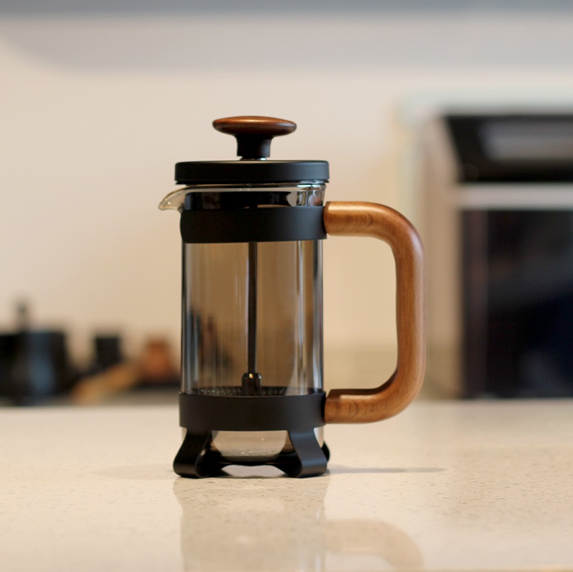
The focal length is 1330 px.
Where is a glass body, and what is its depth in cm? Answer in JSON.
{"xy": [252, 314], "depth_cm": 68.8}
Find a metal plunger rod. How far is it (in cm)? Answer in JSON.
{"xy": [251, 372], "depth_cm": 69.2}
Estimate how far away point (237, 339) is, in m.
0.69
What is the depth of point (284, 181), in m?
0.68
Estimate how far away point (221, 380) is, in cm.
69.5
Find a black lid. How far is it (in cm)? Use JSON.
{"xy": [251, 157], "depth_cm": 69.4}
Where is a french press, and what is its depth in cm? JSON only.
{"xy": [274, 307], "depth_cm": 69.2}
